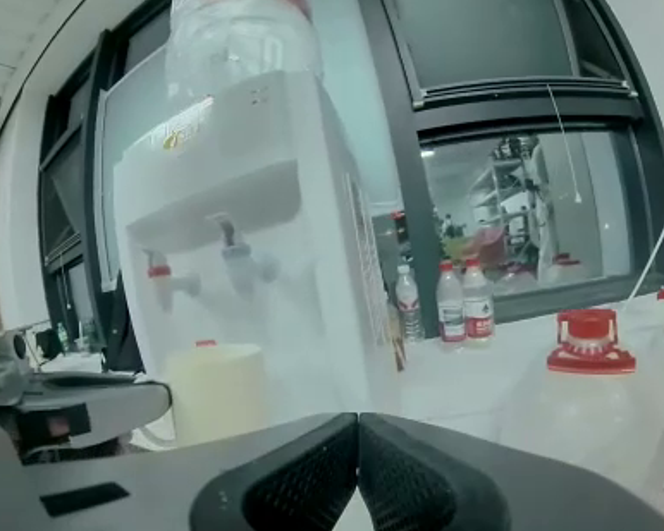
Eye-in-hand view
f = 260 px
(1) How far away does the point at x=317, y=361 sit from the point where this was shot?
Solution: roughly 24.8 cm
(2) I need to know: is the point at x=320, y=231 over 40 cm from the camera? (Y/N)
Solution: N
(3) How far is the point at x=399, y=248 from me, looking through this camera?
Solution: roughly 76.4 cm
(4) the depth at the point at x=442, y=114?
Solution: roughly 65.1 cm
(5) The point at x=523, y=189 nearer to the lens than the point at x=286, y=59? (Y/N)
Solution: N
(6) Find the distance between the point at x=203, y=203 and the camera.
Solution: roughly 24.8 cm
